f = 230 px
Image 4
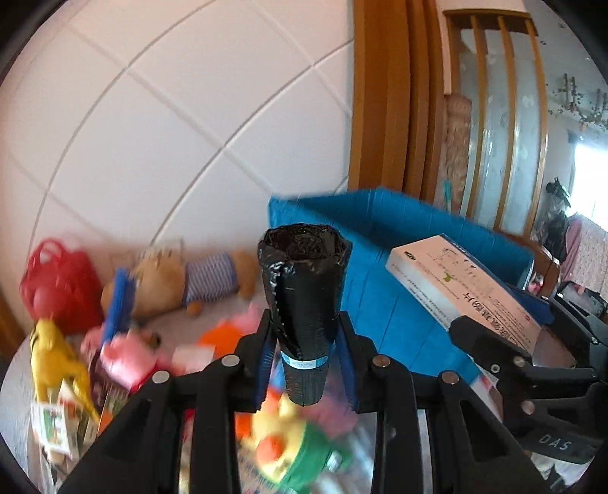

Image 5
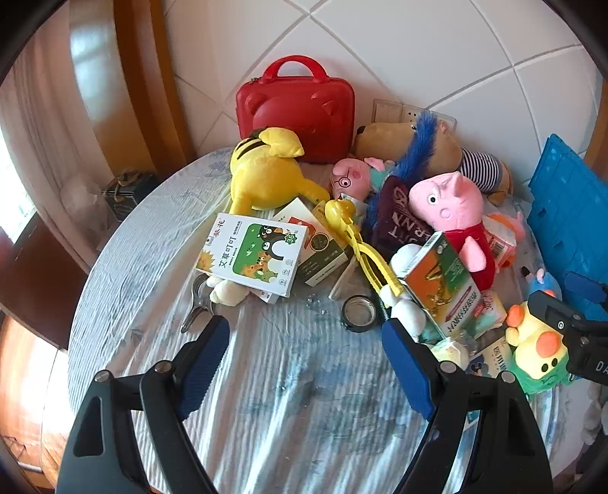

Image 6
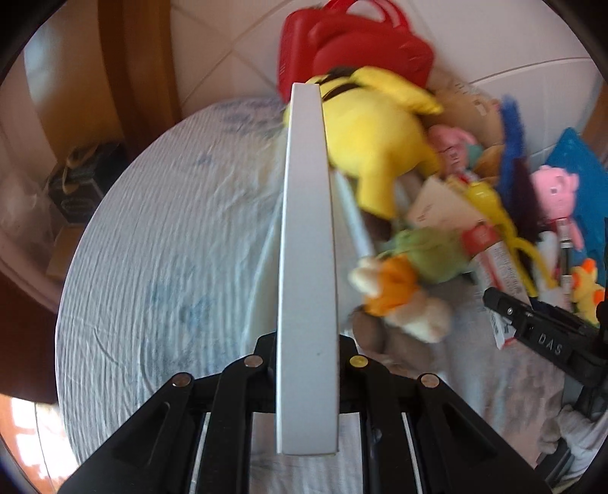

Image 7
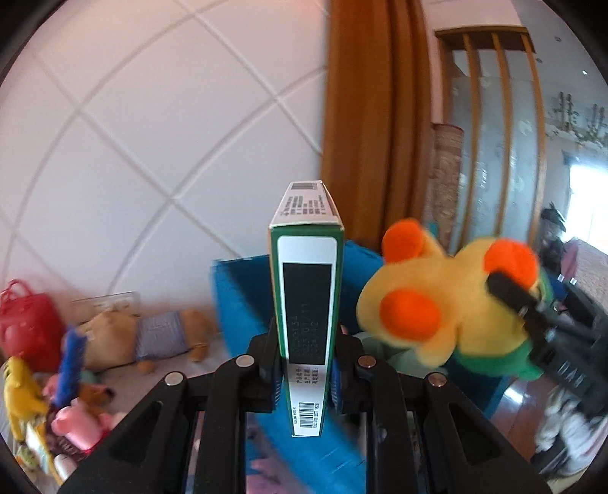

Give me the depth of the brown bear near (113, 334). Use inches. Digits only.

16.8

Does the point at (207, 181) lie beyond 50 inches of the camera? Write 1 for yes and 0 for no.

0

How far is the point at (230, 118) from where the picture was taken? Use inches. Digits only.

21.4

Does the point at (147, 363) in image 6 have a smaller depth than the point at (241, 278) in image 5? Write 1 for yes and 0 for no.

1

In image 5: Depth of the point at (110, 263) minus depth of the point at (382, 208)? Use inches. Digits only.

4.1

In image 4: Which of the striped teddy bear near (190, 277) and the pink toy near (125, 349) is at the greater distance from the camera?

striped teddy bear

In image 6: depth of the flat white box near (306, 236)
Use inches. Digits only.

2.9

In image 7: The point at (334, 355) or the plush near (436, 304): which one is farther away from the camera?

plush near (436, 304)

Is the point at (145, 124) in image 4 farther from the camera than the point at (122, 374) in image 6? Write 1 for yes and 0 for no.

1

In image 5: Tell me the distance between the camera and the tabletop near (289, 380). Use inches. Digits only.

11.1

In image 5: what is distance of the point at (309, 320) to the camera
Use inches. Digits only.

13.3

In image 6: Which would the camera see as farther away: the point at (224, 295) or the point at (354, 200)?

point at (354, 200)

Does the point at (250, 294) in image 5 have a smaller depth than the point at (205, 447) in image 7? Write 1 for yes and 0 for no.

0

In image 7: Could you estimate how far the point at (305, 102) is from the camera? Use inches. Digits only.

24.7

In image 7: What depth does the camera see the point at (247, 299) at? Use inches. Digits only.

22.7

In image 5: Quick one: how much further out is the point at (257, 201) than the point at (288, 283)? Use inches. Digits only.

4.2

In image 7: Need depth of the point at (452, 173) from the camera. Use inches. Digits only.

34.9

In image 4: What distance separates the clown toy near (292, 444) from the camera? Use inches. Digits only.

9.1

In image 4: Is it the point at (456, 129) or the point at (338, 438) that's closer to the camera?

point at (338, 438)

